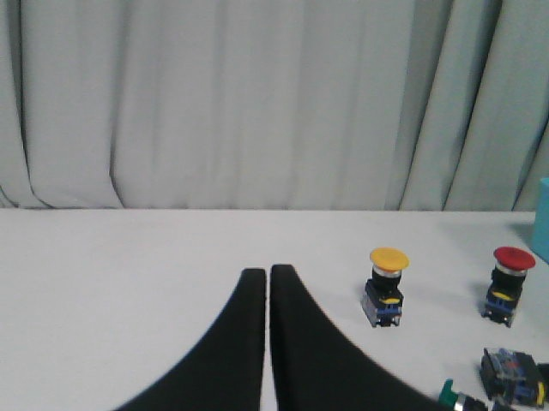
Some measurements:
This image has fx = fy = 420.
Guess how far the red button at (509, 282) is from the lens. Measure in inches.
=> About 18in.
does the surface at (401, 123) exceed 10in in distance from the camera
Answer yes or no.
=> yes
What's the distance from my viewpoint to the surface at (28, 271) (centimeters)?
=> Looks like 51cm.
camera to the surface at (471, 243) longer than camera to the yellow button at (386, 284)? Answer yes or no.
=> yes
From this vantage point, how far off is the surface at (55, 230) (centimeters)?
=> 60cm, roughly.
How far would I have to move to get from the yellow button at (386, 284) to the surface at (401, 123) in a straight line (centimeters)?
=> I'd say 31cm.
